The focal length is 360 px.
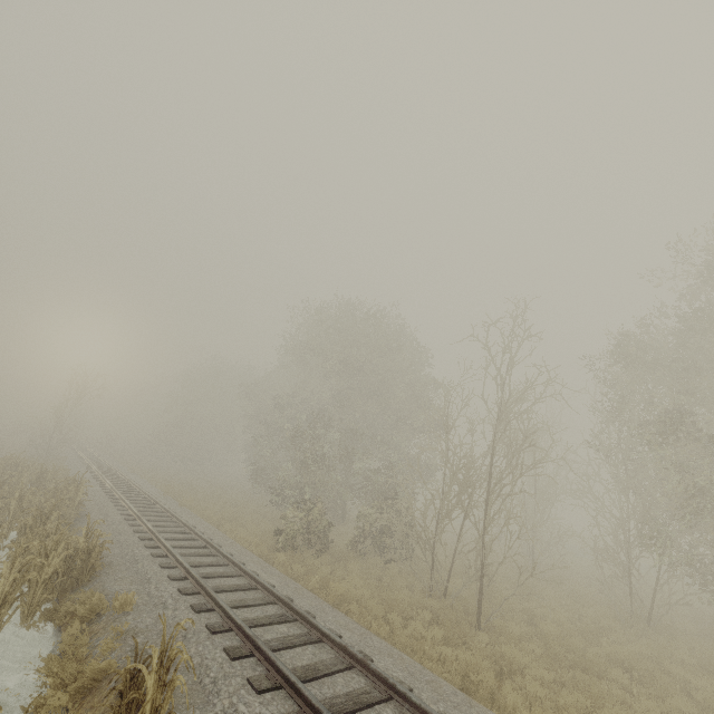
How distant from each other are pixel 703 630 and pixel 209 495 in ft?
88.5

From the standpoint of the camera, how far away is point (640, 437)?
1370 cm

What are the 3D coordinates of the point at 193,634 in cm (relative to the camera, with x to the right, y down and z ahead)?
(-317, 537, 691)

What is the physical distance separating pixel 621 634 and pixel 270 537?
44.5 feet

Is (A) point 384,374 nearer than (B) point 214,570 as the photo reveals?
No

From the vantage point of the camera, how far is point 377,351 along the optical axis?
25203mm

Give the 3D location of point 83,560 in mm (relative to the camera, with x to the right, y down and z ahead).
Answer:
(-7390, 5494, 9633)

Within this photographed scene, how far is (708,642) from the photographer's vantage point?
41.6ft

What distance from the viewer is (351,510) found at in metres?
33.2

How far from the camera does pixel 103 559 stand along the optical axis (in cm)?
1038

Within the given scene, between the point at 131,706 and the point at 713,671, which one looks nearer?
the point at 131,706

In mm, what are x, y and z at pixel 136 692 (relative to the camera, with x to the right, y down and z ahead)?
(-2801, 4262, 4539)

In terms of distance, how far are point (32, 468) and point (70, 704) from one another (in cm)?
1882

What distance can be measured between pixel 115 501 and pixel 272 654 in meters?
15.4

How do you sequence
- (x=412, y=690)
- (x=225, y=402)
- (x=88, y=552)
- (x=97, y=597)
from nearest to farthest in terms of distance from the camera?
(x=412, y=690) → (x=97, y=597) → (x=88, y=552) → (x=225, y=402)

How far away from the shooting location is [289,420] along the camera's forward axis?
26.7m

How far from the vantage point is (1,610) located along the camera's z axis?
679 cm

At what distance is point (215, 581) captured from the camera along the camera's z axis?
966 cm

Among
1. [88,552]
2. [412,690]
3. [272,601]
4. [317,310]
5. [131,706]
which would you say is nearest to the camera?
[131,706]

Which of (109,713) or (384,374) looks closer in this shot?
(109,713)
